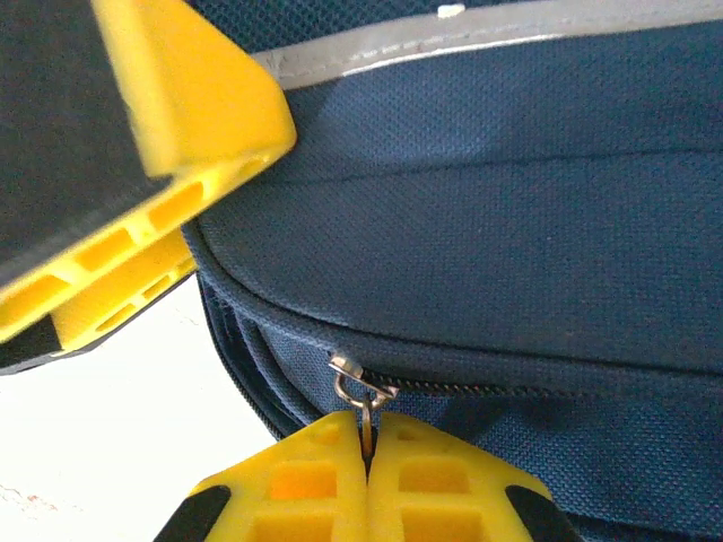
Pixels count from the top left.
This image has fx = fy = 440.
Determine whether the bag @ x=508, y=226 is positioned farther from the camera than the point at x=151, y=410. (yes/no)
no
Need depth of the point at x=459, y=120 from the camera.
Roughly 7.8 centimetres from the viewpoint.
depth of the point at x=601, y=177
Estimated at 7.6 centimetres.
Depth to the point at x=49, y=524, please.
Looks like 24.3 centimetres.
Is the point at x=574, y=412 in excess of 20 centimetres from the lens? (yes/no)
no
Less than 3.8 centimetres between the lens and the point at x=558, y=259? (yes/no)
no
